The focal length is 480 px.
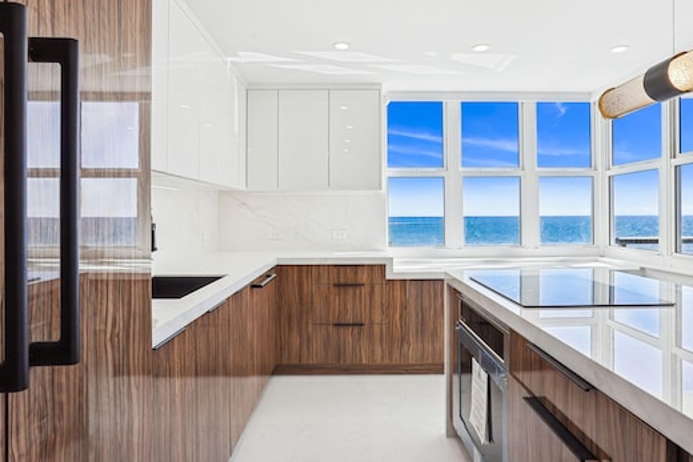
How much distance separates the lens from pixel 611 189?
171 inches

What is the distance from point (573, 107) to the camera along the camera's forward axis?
4.48 meters

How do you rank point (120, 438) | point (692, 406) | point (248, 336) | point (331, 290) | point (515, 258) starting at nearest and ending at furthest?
point (692, 406), point (120, 438), point (248, 336), point (331, 290), point (515, 258)

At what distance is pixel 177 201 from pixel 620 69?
11.4ft

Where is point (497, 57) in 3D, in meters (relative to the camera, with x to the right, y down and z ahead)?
(1.08, -1.24, 3.36)

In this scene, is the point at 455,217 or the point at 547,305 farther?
the point at 455,217

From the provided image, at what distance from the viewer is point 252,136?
398 cm

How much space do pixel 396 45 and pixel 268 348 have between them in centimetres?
221

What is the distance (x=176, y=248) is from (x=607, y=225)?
3753mm

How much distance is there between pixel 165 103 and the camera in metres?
2.25

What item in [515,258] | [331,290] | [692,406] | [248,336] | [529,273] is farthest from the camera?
[515,258]

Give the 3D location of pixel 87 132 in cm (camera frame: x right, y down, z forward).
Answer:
(-40, -15, 75)

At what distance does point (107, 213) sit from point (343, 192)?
10.9 feet

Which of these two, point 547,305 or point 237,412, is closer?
point 547,305

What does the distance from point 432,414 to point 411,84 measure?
2623 millimetres

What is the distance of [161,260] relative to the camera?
2954 millimetres

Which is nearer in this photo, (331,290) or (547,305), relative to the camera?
(547,305)

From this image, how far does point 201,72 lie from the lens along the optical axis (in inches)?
112

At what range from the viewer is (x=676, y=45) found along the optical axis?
307cm

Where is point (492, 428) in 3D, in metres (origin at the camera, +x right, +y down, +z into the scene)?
(0.55, 0.73, 1.78)

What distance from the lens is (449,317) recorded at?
2.45 meters

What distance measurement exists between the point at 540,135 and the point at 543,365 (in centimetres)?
366

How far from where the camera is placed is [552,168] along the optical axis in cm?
447
